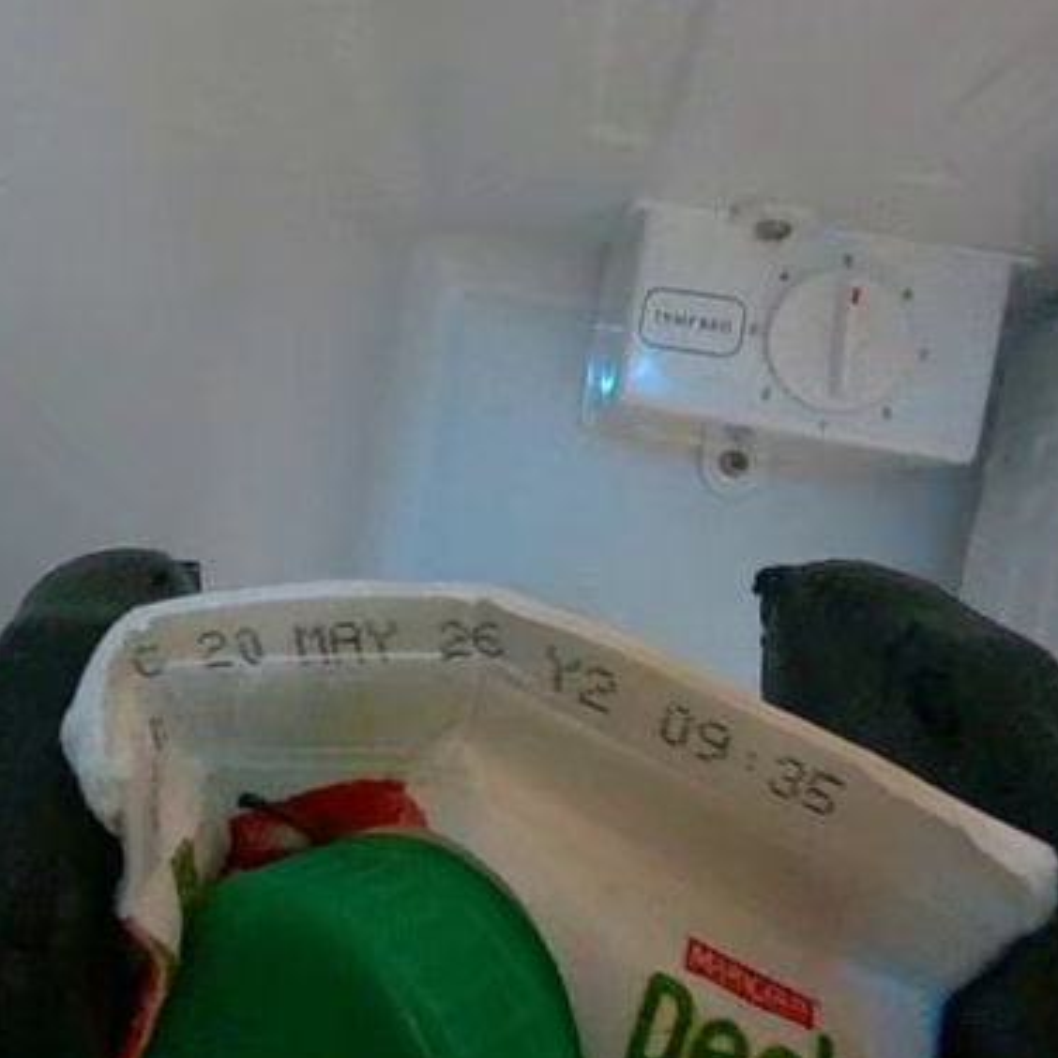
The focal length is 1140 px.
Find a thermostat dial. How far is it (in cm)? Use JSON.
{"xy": [823, 336], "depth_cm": 26.0}
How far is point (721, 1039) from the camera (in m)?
0.061
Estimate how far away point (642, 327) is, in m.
0.264
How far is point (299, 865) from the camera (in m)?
0.065
